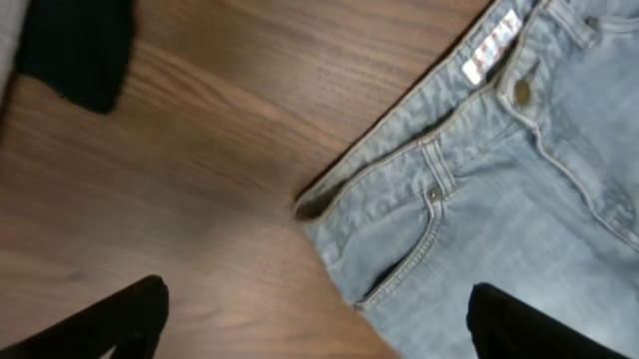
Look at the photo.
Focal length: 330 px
camera-to-point at (481, 122) distance - 24.2 cm
camera-to-point at (39, 170) distance - 19.9 cm
camera-to-point at (273, 66) distance - 20.5 cm
camera-to-point at (70, 261) distance - 21.9 cm
camera-to-point at (507, 16) distance - 22.2 cm
